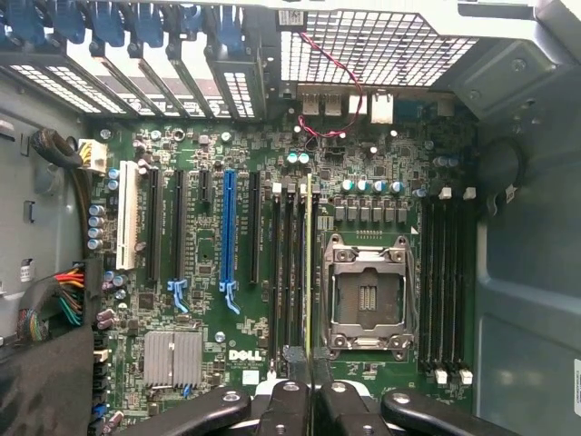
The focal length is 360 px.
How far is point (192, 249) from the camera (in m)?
0.295
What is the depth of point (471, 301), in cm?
29.8
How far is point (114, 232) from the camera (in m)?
0.293
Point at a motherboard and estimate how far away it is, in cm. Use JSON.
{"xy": [251, 241], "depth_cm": 29.2}
